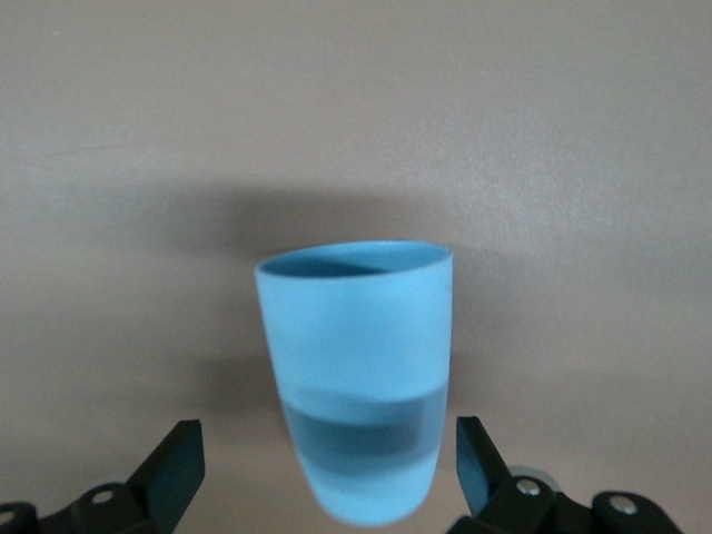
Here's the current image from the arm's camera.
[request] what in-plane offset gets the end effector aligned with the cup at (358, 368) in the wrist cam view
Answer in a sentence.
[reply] To face the cup at (358, 368) head-on, the hand should translate 1 cm to the right and 3 cm up.
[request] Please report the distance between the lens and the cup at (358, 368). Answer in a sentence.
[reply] From the viewpoint of this photo, the cup at (358, 368) is 15 cm away.
